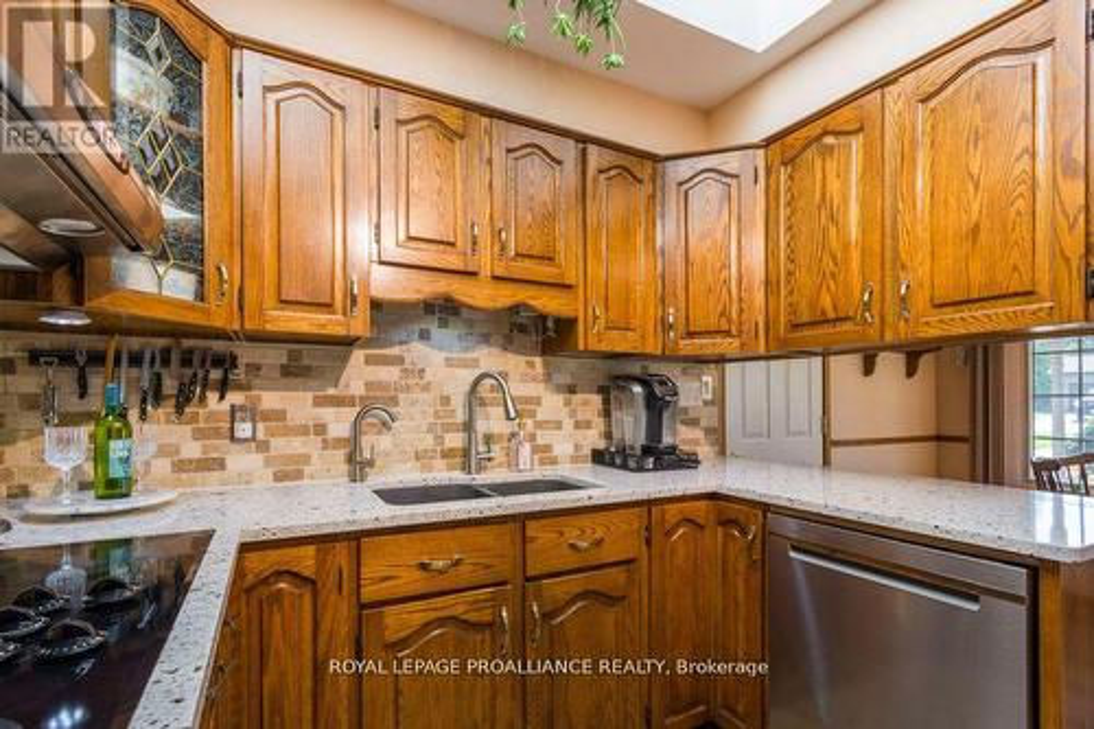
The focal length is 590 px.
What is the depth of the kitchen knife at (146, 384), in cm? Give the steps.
Edges: (147, 348), (142, 421)
Real size across the line of sight ≈ 21.0 cm
Size in the image = √((147 - 142)² + (421 - 348)²) = 73 px
Distance from the camera = focal length · real size / size in the image = 590 · 21.0 / 73 = 169.7 cm
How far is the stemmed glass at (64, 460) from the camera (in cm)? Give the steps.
Edges: (66, 426), (64, 506)
Real size across the line of sight ≈ 19.7 cm
Size in the image = √((66 - 64)² + (506 - 426)²) = 80 px
Distance from the camera = focal length · real size / size in the image = 590 · 19.7 / 80 = 145.3 cm
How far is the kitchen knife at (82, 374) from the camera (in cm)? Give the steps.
Edges: (80, 349), (83, 400)
Real size across the line of sight ≈ 13.9 cm
Size in the image = √((83 - 80)² + (400 - 349)²) = 51 px
Distance from the camera = focal length · real size / size in the image = 590 · 13.9 / 51 = 160.8 cm
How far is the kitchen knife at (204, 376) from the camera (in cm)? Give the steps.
Edges: (208, 349), (201, 404)
Real size across the line of sight ≈ 16.9 cm
Size in the image = √((208 - 201)² + (404 - 349)²) = 55 px
Distance from the camera = focal length · real size / size in the image = 590 · 16.9 / 55 = 181.3 cm
